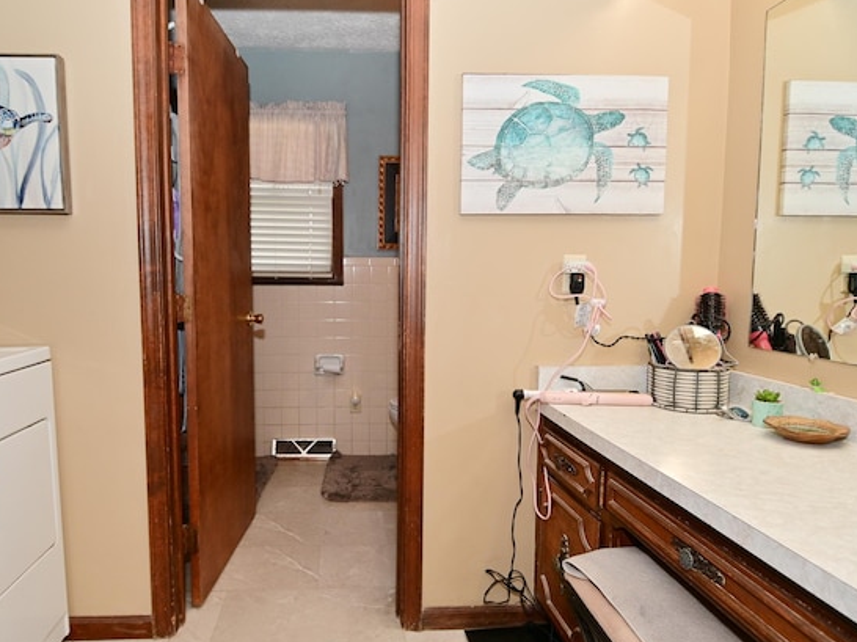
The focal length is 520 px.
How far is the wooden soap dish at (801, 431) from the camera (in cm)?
122.2
